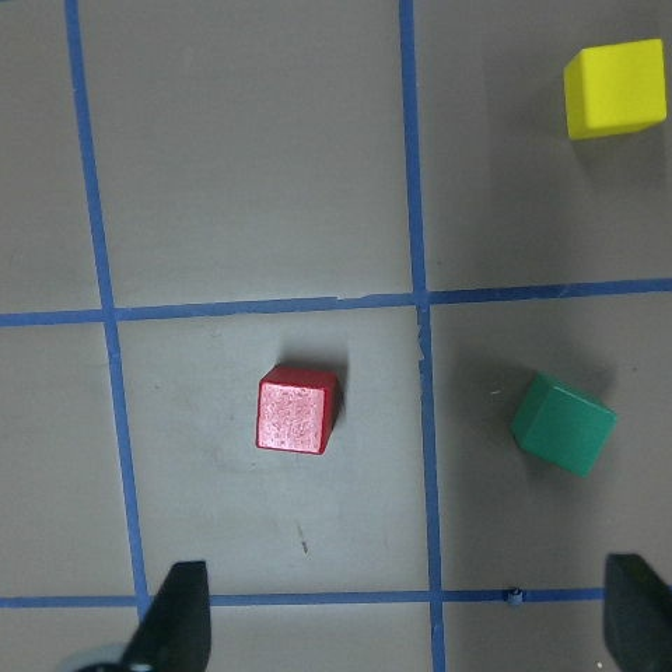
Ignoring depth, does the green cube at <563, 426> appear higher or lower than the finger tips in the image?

The green cube at <563, 426> is higher in the image.

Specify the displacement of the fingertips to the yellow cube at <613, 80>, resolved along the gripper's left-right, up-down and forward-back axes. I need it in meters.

Shift 0.150 m right, 0.190 m up and 0.270 m forward.

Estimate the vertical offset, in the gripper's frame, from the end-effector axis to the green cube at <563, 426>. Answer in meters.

For the arm to point straight at the green cube at <563, 426>, its up/down shift in the end effector's frame is 0.033 m down.

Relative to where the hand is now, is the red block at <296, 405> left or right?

Pretty sure it's left.

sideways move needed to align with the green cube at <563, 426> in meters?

Roughly 0.129 m right for the green cube at <563, 426>.

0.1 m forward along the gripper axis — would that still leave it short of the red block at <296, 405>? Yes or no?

Yes

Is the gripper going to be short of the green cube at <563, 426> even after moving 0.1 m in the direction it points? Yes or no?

Yes

